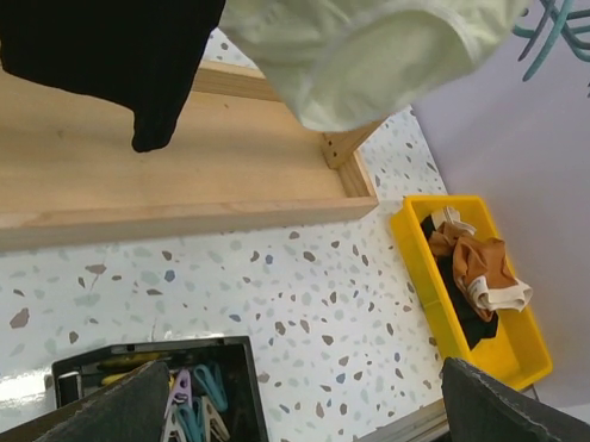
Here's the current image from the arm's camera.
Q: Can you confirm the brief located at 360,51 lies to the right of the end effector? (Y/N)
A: Y
